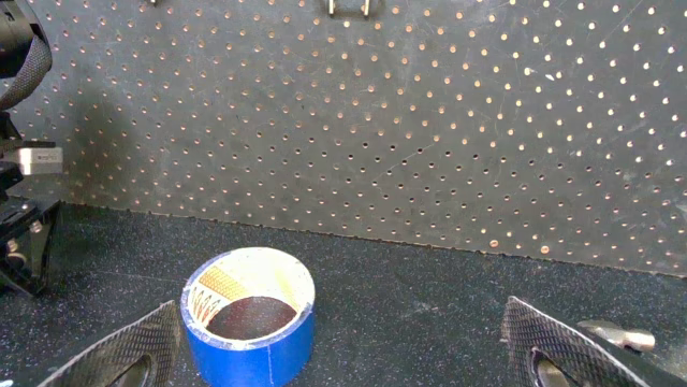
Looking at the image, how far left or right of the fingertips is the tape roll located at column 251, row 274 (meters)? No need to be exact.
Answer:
The left/right displacement of the tape roll located at column 251, row 274 relative to the tool tip is 0.08 m left.
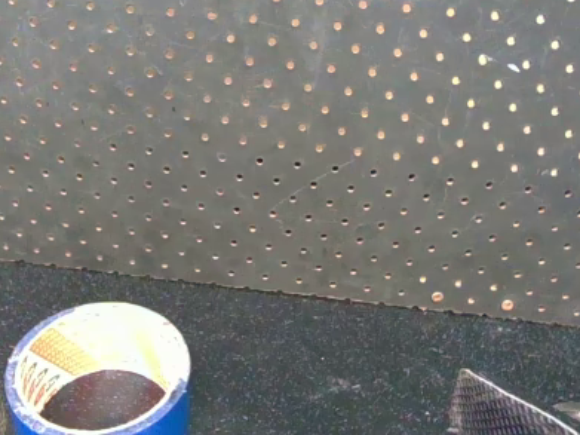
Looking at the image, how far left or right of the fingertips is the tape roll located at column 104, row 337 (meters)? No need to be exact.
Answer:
The left/right displacement of the tape roll located at column 104, row 337 relative to the tool tip is 0.08 m left.
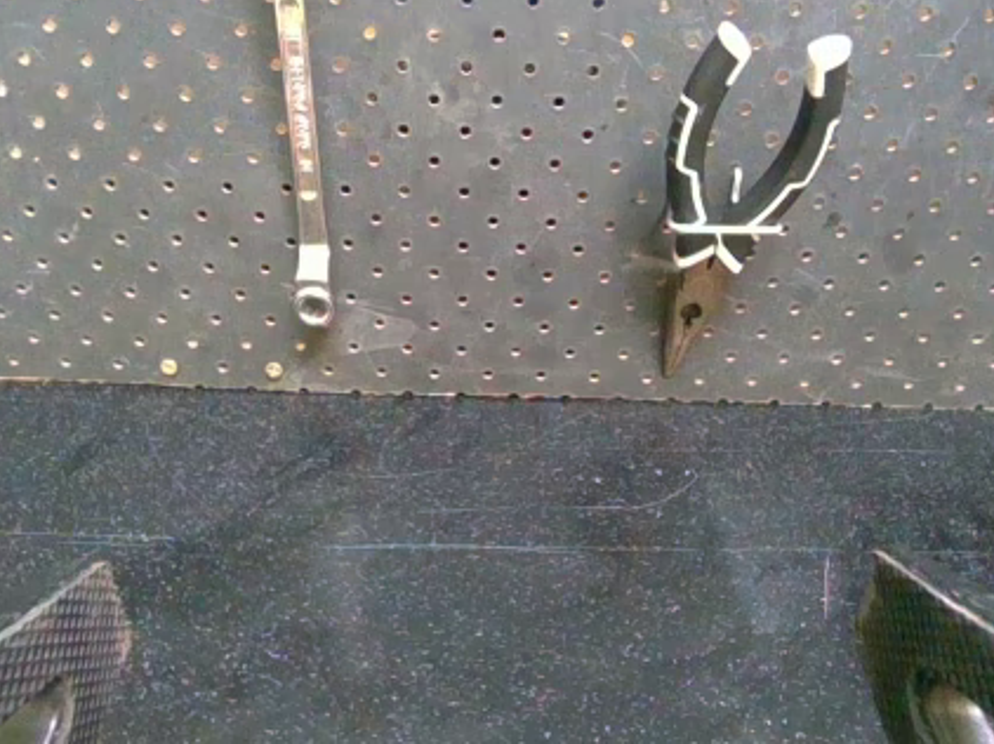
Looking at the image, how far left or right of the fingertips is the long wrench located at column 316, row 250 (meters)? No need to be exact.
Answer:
The left/right displacement of the long wrench located at column 316, row 250 relative to the tool tip is 0.08 m left.
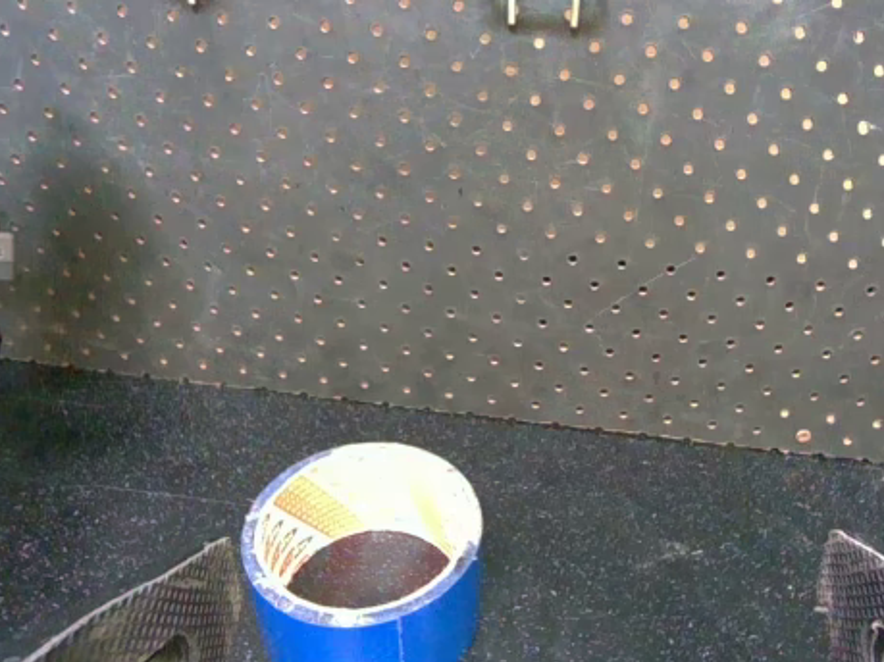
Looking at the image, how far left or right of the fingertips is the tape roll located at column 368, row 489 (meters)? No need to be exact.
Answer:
The left/right displacement of the tape roll located at column 368, row 489 relative to the tool tip is 0.08 m left.
